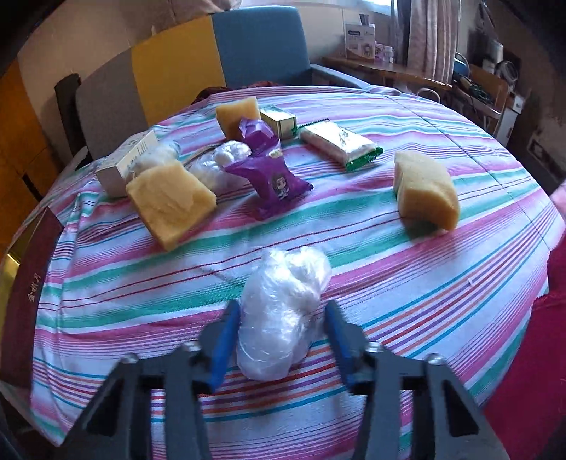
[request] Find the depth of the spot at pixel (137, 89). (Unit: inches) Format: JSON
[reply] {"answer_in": 23}
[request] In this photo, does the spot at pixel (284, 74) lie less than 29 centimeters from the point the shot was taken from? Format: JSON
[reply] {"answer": false}
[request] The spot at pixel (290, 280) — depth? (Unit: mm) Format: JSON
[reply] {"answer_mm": 108}
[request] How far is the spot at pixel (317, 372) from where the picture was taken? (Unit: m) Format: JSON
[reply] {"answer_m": 0.11}
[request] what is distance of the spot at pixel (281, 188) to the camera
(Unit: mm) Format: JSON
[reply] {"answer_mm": 177}
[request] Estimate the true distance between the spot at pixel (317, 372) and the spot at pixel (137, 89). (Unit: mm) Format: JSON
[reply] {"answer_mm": 1077}
